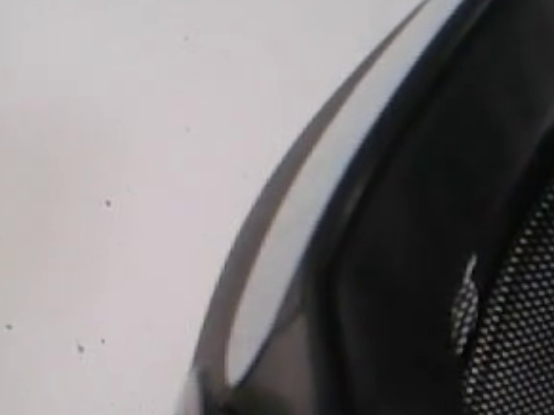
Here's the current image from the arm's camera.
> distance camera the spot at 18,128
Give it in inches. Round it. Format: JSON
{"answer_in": 36}
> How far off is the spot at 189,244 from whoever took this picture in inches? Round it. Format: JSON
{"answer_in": 32}
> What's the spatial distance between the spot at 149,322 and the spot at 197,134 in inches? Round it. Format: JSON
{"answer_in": 7}
